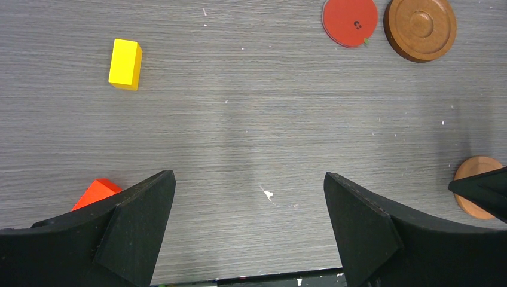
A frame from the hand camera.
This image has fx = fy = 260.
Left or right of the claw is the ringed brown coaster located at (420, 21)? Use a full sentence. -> Aligning the TCP with the ringed brown coaster located at (420, 21) requires a shift to the right.
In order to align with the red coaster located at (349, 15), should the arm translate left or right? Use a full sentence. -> The lateral correction needed for the red coaster located at (349, 15) is to the right.
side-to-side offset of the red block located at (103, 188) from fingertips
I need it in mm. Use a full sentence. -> The left/right gap between the gripper fingers and the red block located at (103, 188) measures 157 mm to the left.
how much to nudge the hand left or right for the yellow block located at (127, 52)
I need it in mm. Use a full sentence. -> Relative to the jaws, the side-to-side position of the yellow block located at (127, 52) is 137 mm to the left.
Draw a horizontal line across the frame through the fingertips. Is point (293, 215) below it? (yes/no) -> Yes.
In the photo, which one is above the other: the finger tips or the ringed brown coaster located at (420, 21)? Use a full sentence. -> The ringed brown coaster located at (420, 21) appears above the finger tips in the photo.
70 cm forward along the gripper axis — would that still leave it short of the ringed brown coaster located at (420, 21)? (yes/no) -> No.
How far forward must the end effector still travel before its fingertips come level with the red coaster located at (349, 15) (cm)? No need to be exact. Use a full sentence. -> The fingertips would come level with the red coaster located at (349, 15) after a forward move of 29 cm.
